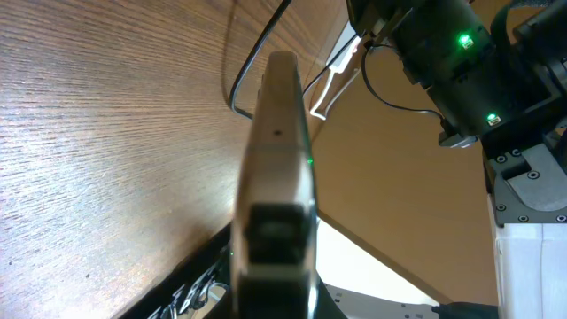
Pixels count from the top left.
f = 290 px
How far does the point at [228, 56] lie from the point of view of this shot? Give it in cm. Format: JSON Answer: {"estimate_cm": 21.0}
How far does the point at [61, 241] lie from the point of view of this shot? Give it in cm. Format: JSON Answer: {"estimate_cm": 16.1}
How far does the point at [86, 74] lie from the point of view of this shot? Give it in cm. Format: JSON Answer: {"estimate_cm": 12.2}
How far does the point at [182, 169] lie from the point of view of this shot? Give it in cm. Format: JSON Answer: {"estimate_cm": 24.3}
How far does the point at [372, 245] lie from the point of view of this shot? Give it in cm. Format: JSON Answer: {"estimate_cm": 93.3}
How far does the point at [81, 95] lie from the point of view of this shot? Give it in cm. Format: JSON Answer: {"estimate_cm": 12.5}
